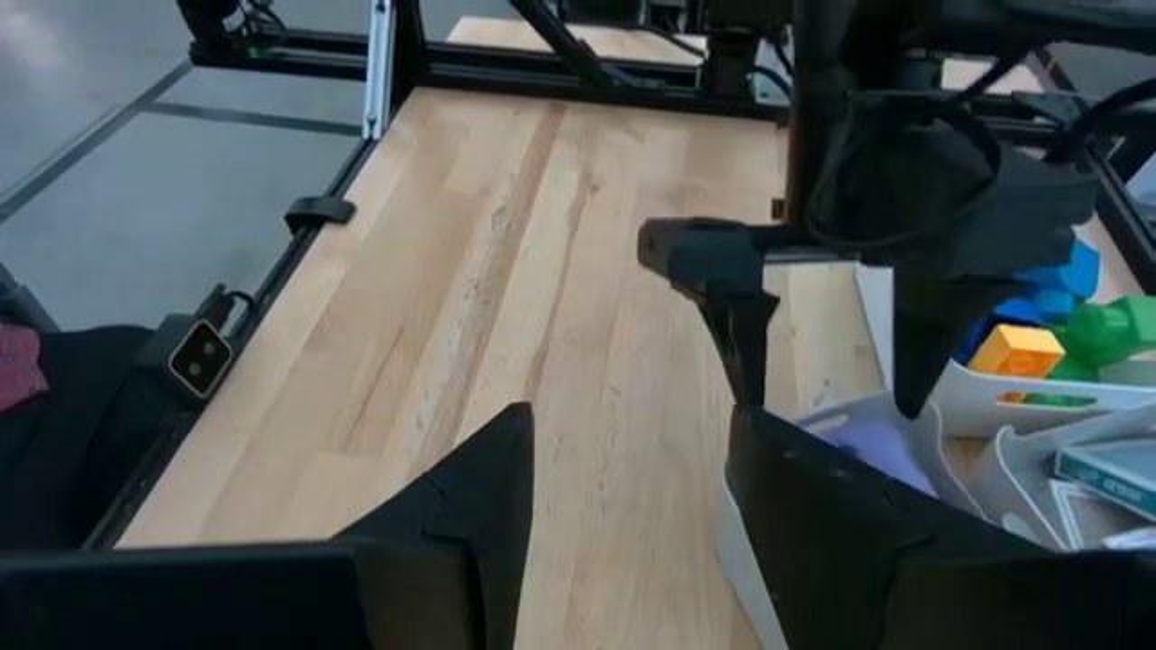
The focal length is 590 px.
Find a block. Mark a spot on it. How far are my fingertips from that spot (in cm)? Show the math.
Where the fingertips would meet: at (637, 427), depth: about 10.9 cm
Block: at (1021, 351), depth: about 33.9 cm
Ahead = object depth - fingertip depth = 33.9 - 10.9 = 23.0 cm
Right of the fingertips: about 24.8 cm
Down from the fingertips: about -0.5 cm
Straight-line distance = sqrt(ahead^2 + right^2 + down^2) = sqrt(23.0^2 + 24.8^2 + (-0.5)^2) = 33.8 cm
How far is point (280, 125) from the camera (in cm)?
204.9
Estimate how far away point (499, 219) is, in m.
0.540
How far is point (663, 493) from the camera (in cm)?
37.7
